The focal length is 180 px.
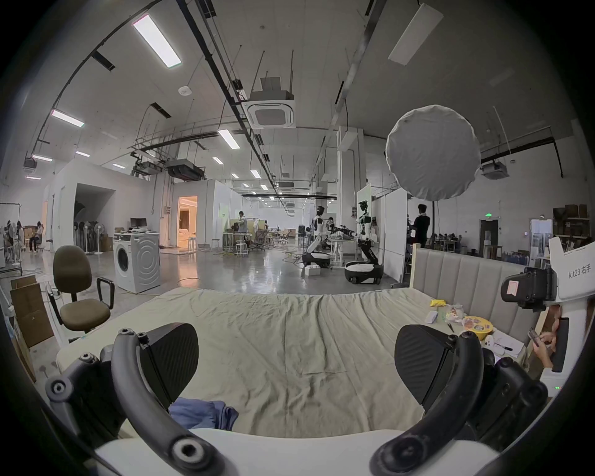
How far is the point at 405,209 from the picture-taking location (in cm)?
266.9

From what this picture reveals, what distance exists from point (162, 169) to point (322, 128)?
703.5cm

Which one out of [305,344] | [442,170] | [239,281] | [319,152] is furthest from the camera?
[319,152]

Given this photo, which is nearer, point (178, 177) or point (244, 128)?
point (244, 128)

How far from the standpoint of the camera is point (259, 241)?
6.895 m

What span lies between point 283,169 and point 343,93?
18.316 feet

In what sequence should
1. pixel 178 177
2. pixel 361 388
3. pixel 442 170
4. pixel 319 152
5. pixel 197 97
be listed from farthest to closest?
pixel 319 152
pixel 178 177
pixel 197 97
pixel 442 170
pixel 361 388

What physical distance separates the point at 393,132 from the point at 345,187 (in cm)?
532.0

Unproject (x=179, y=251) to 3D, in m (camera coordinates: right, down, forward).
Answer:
(-4.375, 0.462, 5.598)

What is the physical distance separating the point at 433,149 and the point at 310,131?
6686 millimetres

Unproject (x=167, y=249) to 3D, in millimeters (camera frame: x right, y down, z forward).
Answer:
(-5078, 427, 5696)

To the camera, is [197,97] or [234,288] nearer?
[234,288]

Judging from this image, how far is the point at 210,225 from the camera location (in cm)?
671.2

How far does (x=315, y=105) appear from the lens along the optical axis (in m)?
4.880

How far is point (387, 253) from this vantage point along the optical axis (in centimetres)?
347.7

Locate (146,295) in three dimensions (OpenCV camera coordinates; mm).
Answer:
(-2068, 774, 1754)

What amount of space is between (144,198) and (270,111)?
6.819m

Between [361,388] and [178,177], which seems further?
[178,177]

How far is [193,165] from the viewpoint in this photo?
595.3 centimetres

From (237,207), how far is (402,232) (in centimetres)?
730.7

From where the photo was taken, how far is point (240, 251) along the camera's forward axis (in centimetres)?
583.4

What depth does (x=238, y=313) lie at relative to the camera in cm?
88.8

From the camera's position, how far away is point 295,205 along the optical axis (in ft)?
25.811
